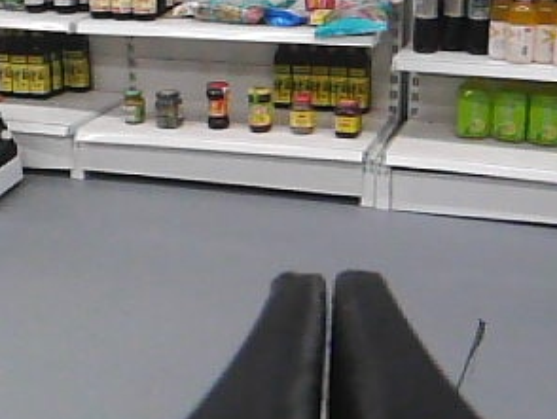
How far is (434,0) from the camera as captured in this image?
2.504 metres

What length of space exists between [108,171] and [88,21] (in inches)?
17.66

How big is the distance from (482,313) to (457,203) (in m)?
0.520

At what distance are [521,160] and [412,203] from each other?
1.047 feet

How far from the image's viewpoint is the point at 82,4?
2868 mm

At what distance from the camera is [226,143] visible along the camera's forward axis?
269.5cm

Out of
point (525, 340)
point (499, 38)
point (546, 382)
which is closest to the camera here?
point (546, 382)

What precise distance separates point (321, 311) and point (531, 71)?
2.401 metres

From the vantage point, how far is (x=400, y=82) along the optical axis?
9.294 ft

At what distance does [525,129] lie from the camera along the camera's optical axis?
2592 mm

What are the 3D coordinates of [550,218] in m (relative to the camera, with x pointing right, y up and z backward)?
(0.714, -0.026, -2.451)

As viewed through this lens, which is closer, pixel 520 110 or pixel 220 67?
pixel 520 110

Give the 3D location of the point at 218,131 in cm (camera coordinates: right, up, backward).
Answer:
(-17.9, 23.1, -279.4)

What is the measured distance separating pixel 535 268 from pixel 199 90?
1.313 m

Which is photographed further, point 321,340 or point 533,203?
point 533,203

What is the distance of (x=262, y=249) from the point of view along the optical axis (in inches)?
93.82

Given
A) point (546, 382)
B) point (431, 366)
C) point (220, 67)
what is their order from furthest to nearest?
point (220, 67), point (546, 382), point (431, 366)

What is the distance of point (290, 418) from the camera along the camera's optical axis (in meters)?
0.085

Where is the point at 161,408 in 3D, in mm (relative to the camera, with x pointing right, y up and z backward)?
(-210, -358, -1772)

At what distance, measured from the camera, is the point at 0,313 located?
83.36 inches

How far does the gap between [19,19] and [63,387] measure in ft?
4.586

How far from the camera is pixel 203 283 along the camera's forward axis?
2222 mm
